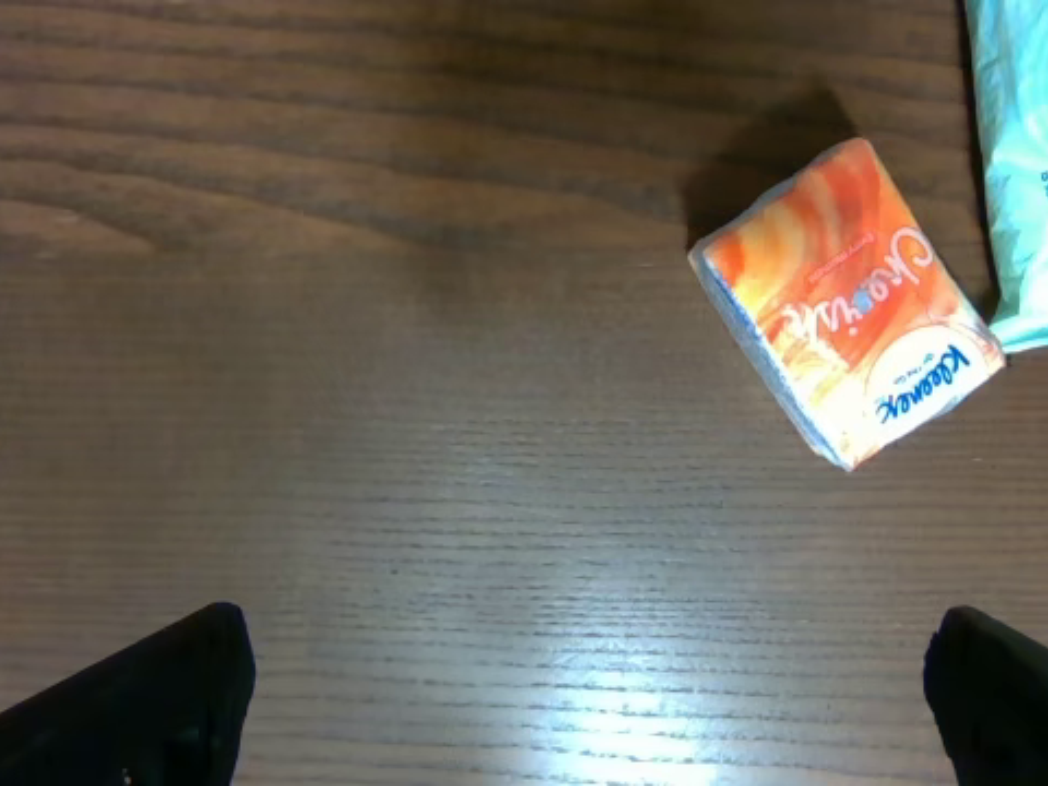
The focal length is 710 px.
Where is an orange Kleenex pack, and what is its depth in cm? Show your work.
Location: (872, 348)
Edges: (771, 192), (920, 424)
Apparent size = √((920 - 771)² + (424 - 192)²) = 276 px
True size ≈ 7.2 cm
Depth = focal length · true size / apparent size = 710 · 7.2 / 276 = 18.5 cm
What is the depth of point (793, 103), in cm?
20.2
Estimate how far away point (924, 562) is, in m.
0.223
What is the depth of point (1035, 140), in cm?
18.1
